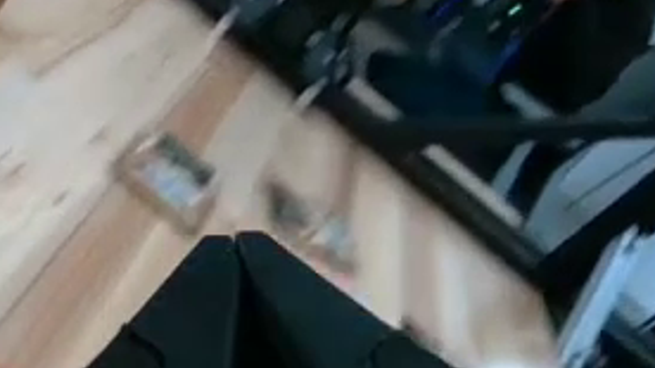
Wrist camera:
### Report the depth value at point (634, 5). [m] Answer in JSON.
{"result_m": 2.006}

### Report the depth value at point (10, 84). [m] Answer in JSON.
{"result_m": 0.422}

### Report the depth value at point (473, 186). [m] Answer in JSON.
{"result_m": 0.885}

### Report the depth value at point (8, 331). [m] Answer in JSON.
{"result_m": 0.300}

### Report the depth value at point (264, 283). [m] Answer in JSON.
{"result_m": 0.089}

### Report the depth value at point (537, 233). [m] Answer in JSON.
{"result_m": 0.906}

